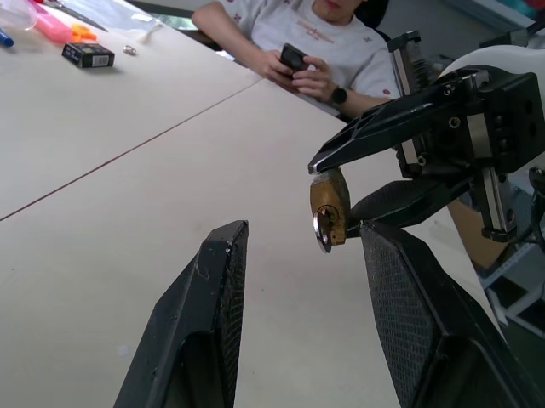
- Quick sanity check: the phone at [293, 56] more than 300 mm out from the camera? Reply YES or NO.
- YES
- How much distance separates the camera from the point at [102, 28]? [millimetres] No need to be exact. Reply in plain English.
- 501 mm from the camera.
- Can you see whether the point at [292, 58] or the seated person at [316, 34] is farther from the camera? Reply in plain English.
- The seated person at [316, 34], by depth.
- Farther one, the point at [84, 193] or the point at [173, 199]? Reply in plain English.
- My answer is the point at [173, 199].
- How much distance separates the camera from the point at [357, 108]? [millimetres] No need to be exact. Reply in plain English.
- I'd say 856 mm.
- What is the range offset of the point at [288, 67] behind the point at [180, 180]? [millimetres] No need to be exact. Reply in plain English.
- I'd say 461 mm.
